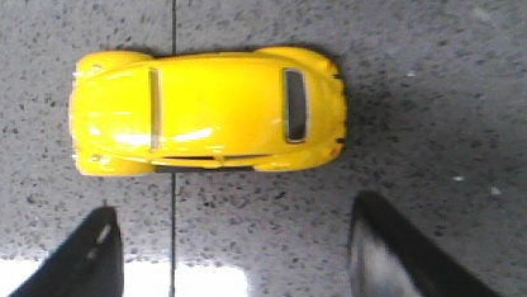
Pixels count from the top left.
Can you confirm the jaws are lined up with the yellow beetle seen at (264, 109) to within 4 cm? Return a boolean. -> true
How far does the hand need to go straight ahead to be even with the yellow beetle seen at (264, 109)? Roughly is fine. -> Close to 10 cm.
